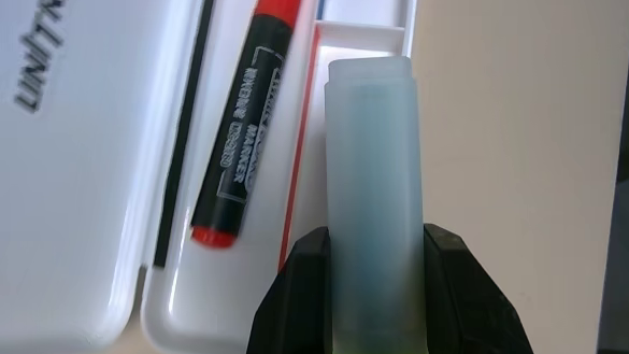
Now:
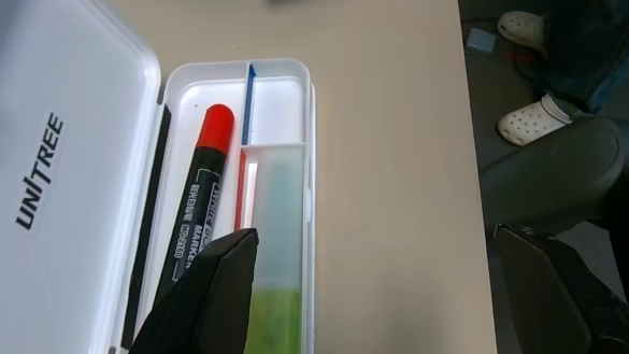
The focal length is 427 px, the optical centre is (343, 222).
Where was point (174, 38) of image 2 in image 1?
out of view
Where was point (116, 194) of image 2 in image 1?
[149, 68]
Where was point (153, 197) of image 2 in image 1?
[195, 77]
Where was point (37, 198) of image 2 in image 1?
[42, 68]
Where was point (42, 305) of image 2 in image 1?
[56, 214]
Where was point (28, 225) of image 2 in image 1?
[32, 106]
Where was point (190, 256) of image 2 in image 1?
[240, 166]
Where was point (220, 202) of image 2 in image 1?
[281, 95]
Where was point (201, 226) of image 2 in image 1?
[256, 127]
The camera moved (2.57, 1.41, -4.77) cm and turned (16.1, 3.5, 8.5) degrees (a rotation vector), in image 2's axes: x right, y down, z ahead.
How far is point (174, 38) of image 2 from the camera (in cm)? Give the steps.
Match in image 1: out of view, so can't triangulate
Depth by eye ~ 28.4 cm
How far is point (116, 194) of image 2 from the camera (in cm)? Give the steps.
Match in image 1: (149, 68)
Lens distortion: small
Corrected for the turn = (149, 68) rotated by (-16.1, -3.5, -8.5) degrees = (116, 222)
Parallax in y = 222 - 194 = 28 px
Pixels from centre = 222 - 222 = 0 px
Depth = (focal length * move down - pixels from centre * move ahead) / parallax = (427 * 1.41 - 0 * (-4.77)) / 28 = (602.07 - 0) / 28 = 602.07 / 28 = 21.5 cm
